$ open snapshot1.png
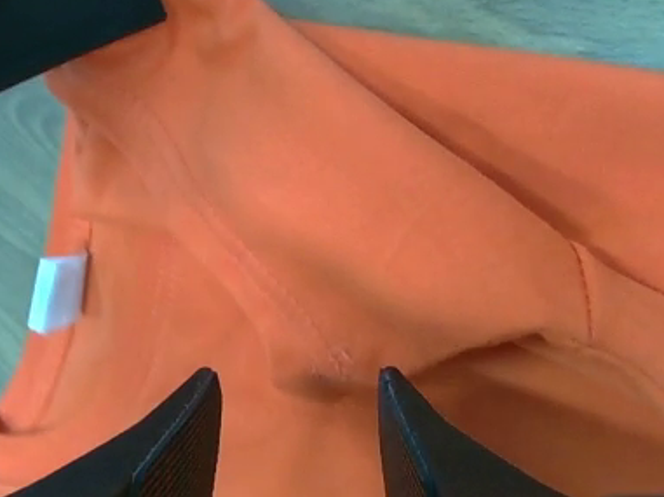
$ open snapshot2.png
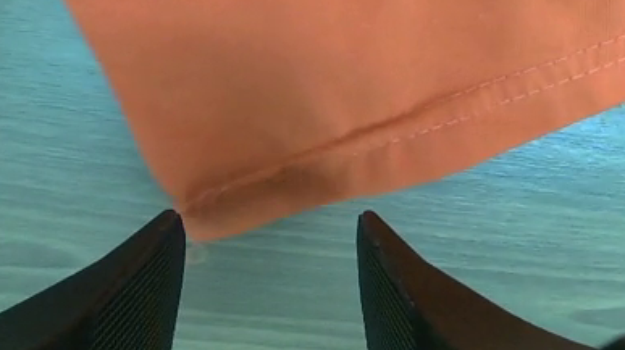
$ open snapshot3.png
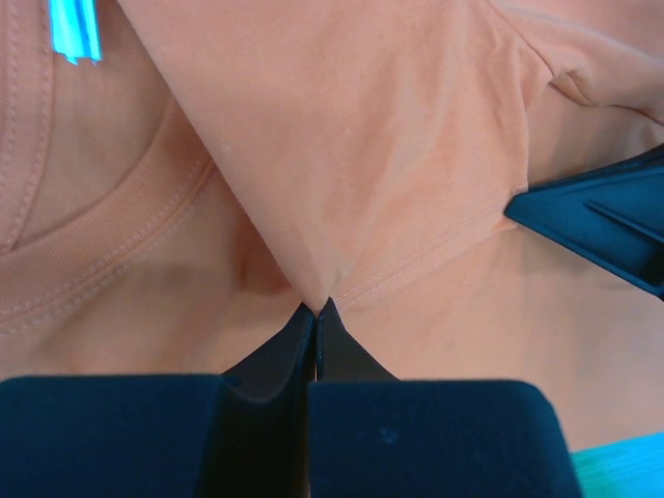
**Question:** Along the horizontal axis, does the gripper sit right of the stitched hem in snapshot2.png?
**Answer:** No

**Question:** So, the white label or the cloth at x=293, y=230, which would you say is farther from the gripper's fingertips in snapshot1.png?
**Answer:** The white label

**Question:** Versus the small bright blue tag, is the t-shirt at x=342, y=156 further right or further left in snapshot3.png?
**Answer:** Right

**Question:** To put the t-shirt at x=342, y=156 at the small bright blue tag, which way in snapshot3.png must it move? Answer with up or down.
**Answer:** Up

